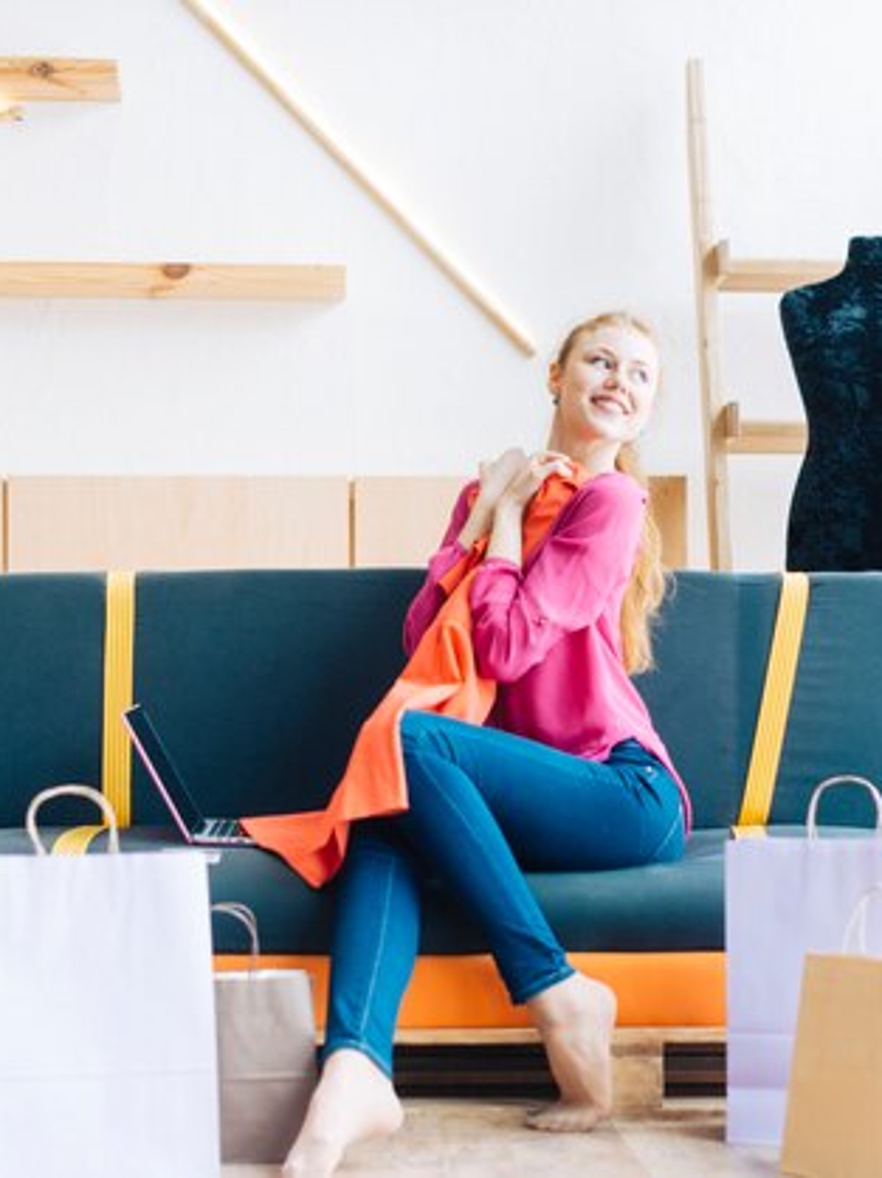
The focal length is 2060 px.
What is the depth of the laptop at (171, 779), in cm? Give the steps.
Opposite edges: (131, 705), (251, 846)
Actual size ≈ 25.9 cm
Apparent size = √((251 - 131)² + (846 - 705)²) = 185 px
Distance = focal length · actual size / apparent size = 2060 · 25.9 / 185 = 288.4 cm
